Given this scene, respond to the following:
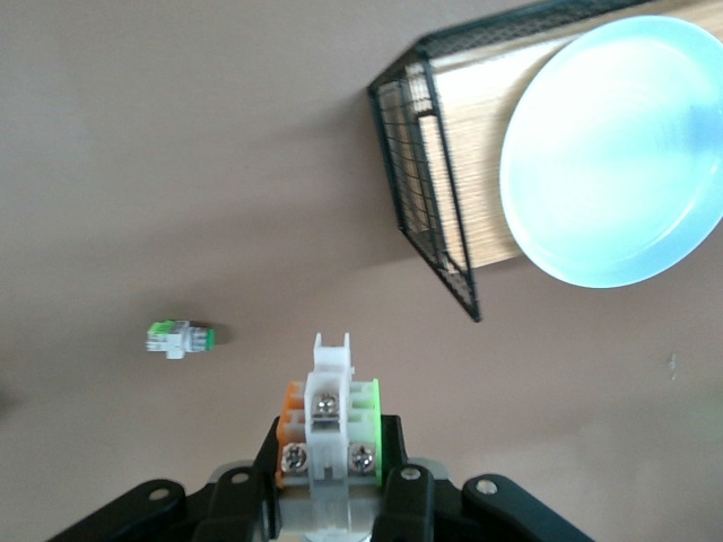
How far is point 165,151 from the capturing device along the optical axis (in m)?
0.442

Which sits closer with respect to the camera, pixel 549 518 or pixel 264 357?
pixel 549 518

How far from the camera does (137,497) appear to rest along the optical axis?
0.350 feet

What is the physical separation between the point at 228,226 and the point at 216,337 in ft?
0.441

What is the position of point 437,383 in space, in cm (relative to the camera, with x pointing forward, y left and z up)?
(56.4, -9.4, -13.8)

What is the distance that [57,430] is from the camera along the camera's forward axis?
534 mm

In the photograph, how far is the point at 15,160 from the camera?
1.413ft

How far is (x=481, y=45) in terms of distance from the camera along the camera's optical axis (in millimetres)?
286

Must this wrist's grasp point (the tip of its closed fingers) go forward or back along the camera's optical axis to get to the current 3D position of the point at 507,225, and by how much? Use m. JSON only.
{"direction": "forward", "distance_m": 0.165}

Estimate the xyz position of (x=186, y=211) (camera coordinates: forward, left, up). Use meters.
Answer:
(0.463, 0.189, 0.068)

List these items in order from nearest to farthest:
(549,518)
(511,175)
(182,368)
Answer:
(549,518)
(511,175)
(182,368)

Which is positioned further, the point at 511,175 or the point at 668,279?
the point at 668,279

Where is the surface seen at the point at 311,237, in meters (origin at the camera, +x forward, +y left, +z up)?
(0.486, 0.060, 0.042)

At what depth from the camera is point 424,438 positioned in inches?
23.29

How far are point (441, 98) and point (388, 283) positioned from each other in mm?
254

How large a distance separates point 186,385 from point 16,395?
0.645 ft

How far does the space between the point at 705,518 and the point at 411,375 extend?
57.1 cm

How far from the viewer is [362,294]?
0.513 m

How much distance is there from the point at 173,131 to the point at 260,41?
0.406ft

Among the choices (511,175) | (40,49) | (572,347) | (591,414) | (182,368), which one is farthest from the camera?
(591,414)

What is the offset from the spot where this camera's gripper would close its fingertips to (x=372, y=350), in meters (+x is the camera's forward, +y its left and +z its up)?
(0.375, -0.019, -0.029)

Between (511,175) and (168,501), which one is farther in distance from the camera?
(511,175)

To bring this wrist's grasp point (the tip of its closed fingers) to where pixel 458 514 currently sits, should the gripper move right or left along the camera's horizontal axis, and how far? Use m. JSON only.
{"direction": "right", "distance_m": 0.033}

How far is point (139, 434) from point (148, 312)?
0.170 meters

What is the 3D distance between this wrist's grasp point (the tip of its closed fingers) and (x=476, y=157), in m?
0.226

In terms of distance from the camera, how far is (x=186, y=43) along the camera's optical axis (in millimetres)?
413

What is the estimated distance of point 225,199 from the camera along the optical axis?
1.519ft
